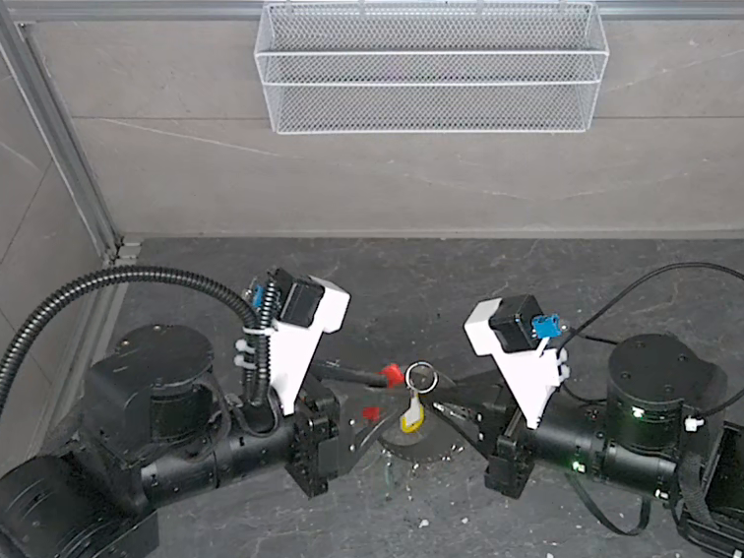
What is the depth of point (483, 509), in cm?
92.6
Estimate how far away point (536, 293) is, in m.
1.163
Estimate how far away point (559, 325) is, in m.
0.479
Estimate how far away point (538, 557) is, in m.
0.890
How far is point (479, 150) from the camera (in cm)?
114.4
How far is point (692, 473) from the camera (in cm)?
45.2
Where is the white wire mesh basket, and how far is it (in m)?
(530, 74), 0.900 m
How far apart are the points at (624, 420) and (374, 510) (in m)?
0.540
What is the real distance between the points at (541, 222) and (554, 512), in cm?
52.7
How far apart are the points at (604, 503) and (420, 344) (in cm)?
34.8
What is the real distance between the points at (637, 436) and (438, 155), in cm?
75.7
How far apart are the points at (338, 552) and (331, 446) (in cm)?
45.1
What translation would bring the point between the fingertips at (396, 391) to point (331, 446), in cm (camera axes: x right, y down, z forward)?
-4.2, 2.9, -7.0
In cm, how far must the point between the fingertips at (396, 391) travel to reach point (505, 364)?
10.5
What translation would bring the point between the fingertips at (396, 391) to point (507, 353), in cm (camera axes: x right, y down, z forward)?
8.0, -3.5, -6.7
